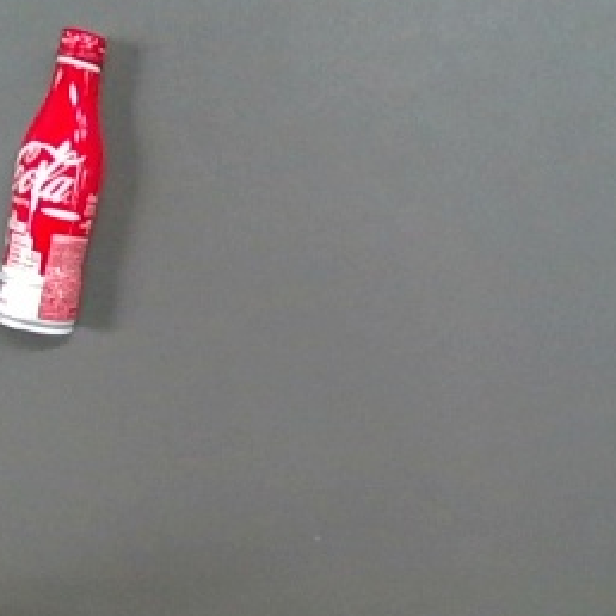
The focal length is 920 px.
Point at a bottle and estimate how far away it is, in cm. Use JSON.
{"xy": [58, 170], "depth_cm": 55.5}
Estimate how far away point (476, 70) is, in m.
0.589
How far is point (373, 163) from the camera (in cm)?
60.1
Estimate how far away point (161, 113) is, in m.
0.592
